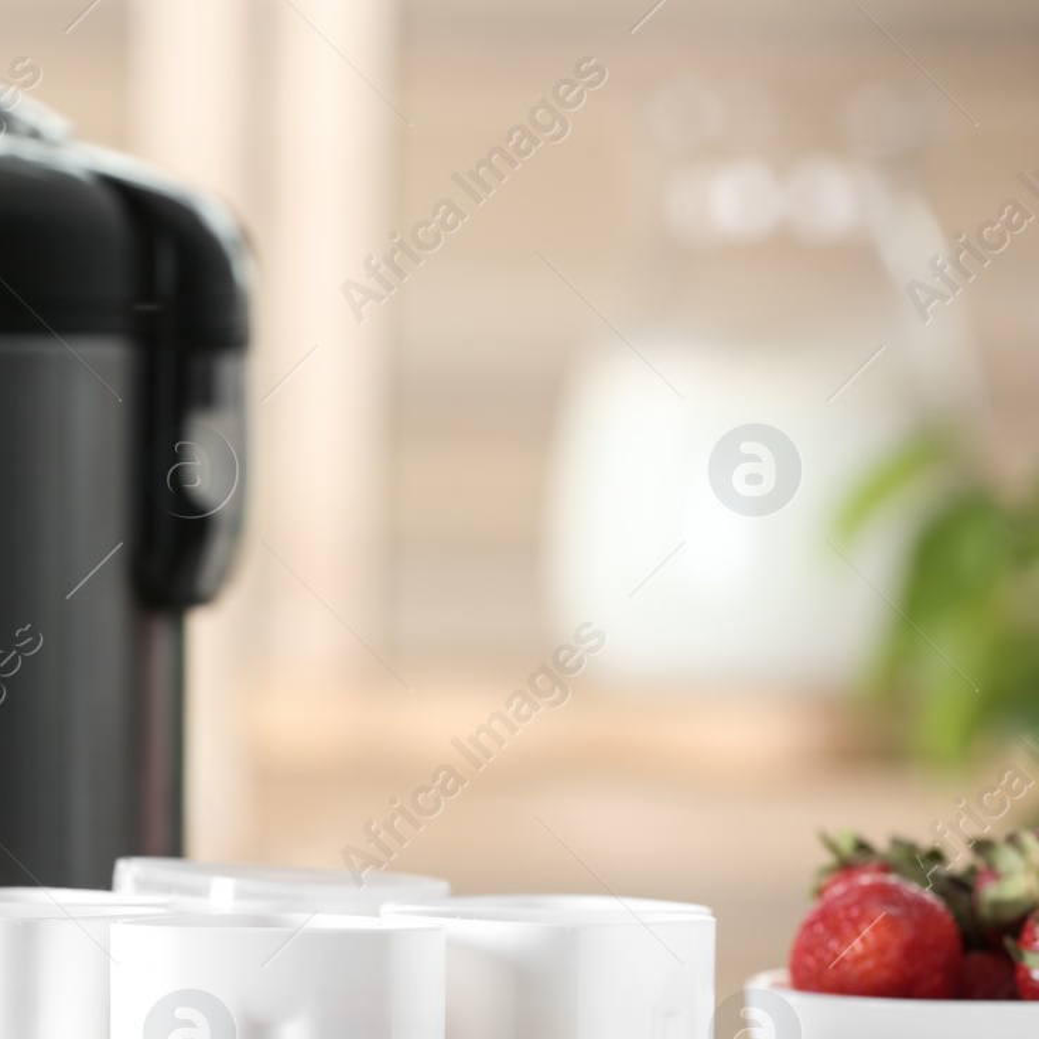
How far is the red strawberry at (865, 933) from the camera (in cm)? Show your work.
Endpoints: (791, 947), (962, 946)
True size: about 3.6 cm
Apparent size = sqrt((962 - 791)^2 + (947 - 946)^2) = 171 px
Focal length: about 7530 px
Distance = focal length * true size / apparent size = 7530 * 3.6 / 171 = 158.5 cm
